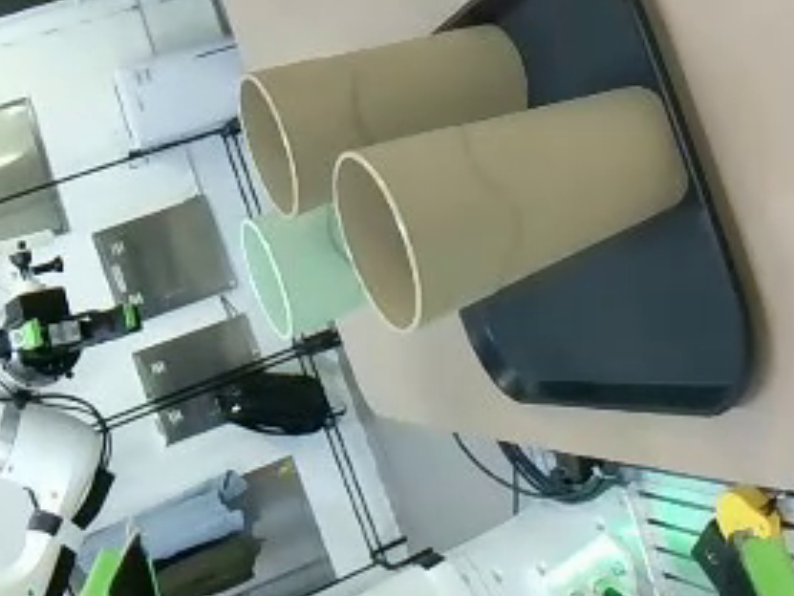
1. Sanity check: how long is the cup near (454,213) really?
16.6 centimeters
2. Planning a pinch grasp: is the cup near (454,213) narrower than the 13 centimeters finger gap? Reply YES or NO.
YES
